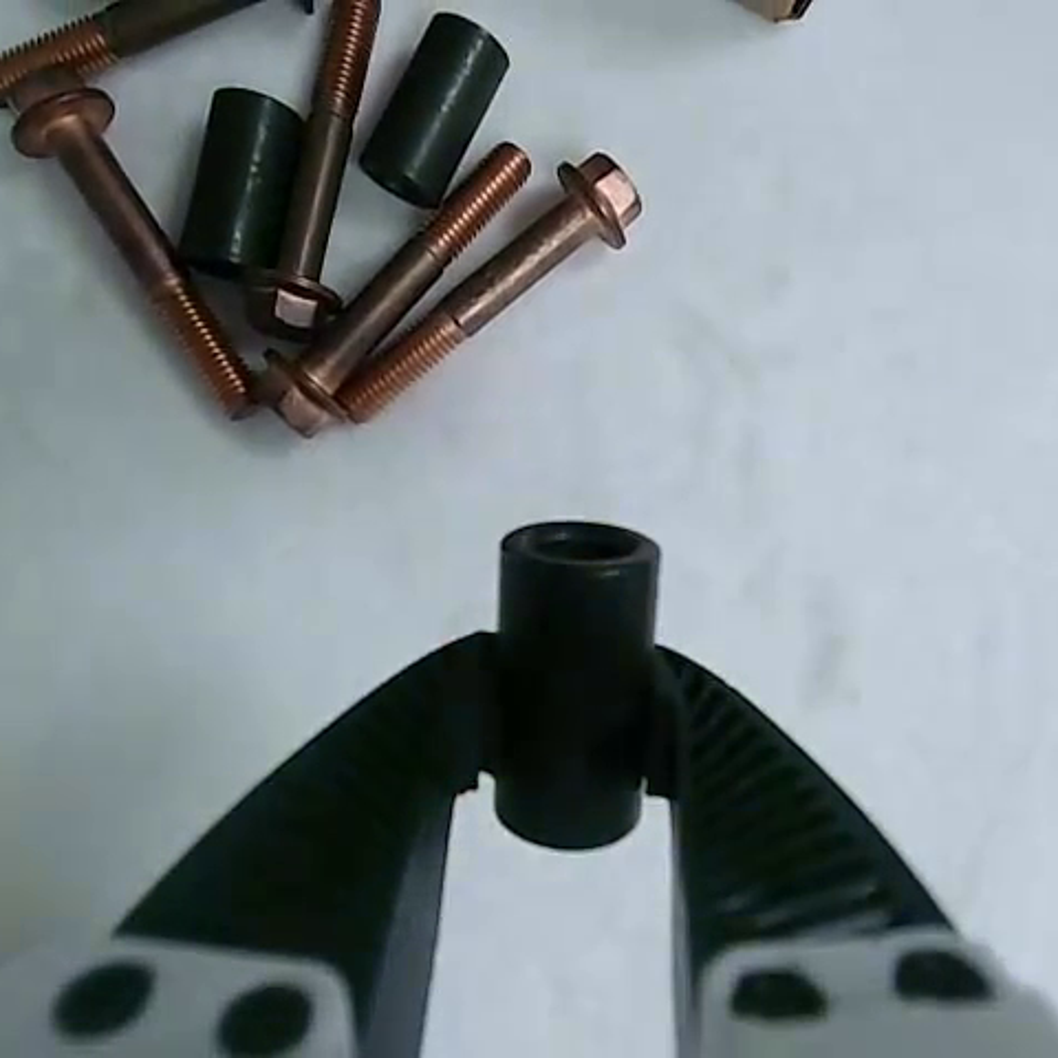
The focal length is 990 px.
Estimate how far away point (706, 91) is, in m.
0.214
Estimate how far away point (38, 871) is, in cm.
20.3
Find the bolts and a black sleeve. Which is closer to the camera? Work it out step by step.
Bolts: at (430, 276), depth ≈ 20.3 cm
Black sleeve: at (574, 638), depth ≈ 12.4 cm
Compare the depths: 12.4 < 20.3
Closer to the camera: black sleeve
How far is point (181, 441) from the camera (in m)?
0.205
